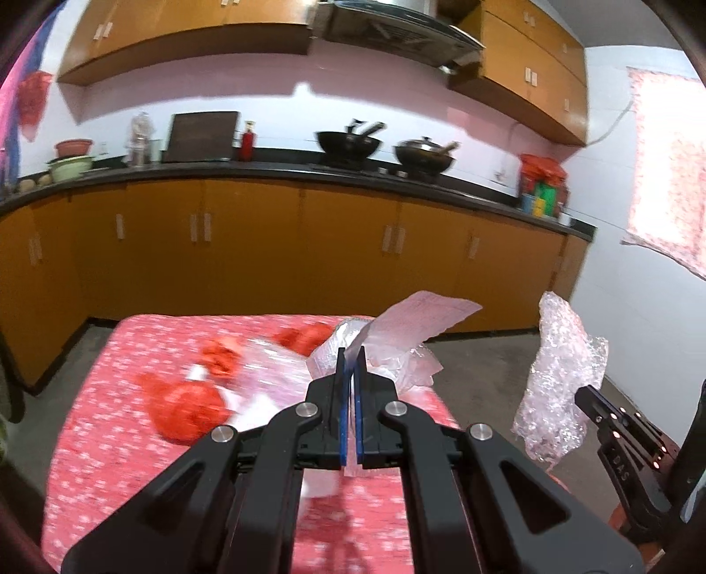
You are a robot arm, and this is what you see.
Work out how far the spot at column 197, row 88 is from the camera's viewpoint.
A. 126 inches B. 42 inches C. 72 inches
B.
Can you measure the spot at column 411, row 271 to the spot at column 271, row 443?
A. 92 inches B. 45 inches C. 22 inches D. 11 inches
B.
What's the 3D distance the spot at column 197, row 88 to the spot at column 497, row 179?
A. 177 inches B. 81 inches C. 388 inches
B.
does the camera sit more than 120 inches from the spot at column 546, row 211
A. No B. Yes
A.
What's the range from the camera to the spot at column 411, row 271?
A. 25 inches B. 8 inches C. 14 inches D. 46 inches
D.
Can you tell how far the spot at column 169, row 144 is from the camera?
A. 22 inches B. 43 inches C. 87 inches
B.
